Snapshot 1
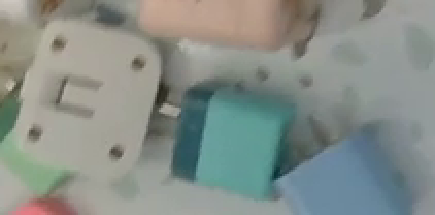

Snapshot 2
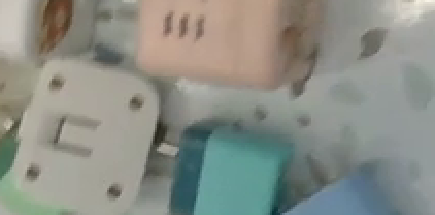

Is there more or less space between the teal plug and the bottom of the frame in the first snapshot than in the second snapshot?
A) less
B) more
B) more
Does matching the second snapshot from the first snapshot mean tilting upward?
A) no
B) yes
B) yes
